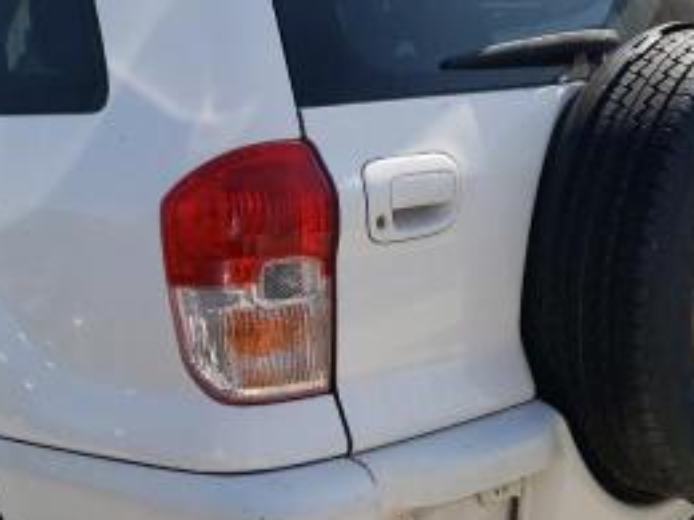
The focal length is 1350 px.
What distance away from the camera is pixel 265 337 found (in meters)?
1.96

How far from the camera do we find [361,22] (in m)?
2.16

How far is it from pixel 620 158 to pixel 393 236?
1.35ft

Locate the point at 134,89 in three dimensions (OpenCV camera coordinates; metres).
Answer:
(-0.32, -0.26, 2.01)

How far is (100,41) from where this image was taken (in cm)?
208

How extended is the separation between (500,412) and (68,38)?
92cm

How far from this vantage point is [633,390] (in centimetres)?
220

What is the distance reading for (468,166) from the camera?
2.19m

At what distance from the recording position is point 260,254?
194cm

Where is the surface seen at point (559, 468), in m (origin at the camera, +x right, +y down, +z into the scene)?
(0.34, 0.34, 2.29)

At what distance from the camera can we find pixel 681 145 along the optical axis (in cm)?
221

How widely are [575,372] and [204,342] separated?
0.65 m

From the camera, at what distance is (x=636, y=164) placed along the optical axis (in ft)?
7.27

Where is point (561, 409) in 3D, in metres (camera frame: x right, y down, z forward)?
(0.35, 0.25, 2.30)

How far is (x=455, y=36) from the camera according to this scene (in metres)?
2.32

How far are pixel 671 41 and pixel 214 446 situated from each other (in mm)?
1078
